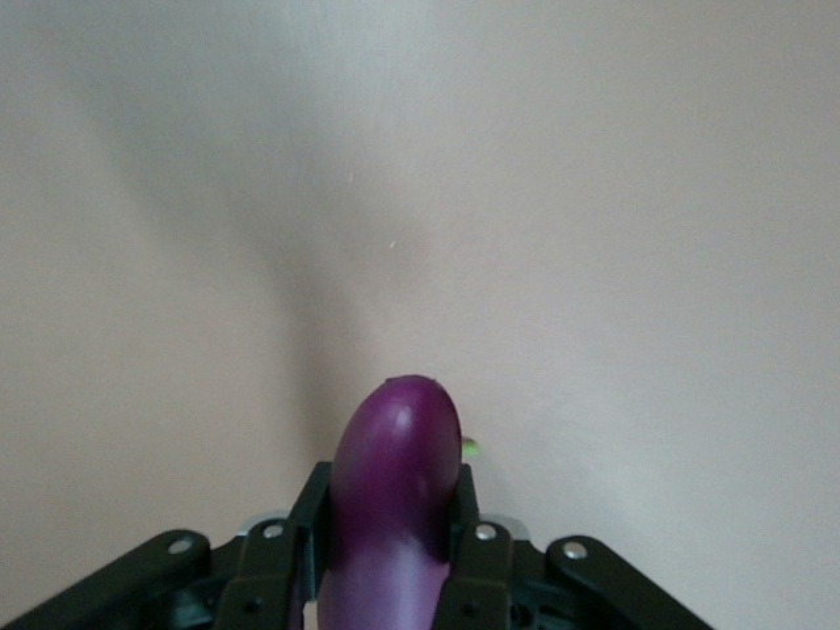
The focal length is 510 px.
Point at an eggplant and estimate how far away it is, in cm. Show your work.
Pixel: (398, 456)
Endpoints: (331, 498), (447, 510)
Size in the image = sqrt((447 - 331)**2 + (510 - 498)**2) = 117 px
True size ~ 3.2 cm
Distance = focal length * true size / size in the image = 510 * 3.2 / 117 = 13.9 cm
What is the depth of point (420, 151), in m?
0.271
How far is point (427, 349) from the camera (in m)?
0.288
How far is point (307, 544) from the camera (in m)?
0.123
